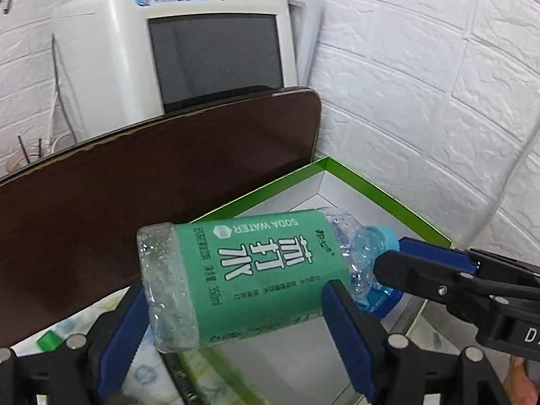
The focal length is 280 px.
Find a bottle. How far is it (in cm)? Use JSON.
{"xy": [241, 274], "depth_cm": 10.9}
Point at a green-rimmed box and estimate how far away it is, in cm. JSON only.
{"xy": [375, 190], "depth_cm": 33.5}
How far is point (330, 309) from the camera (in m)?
0.099
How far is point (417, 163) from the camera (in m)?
0.278
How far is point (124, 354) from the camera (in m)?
0.076
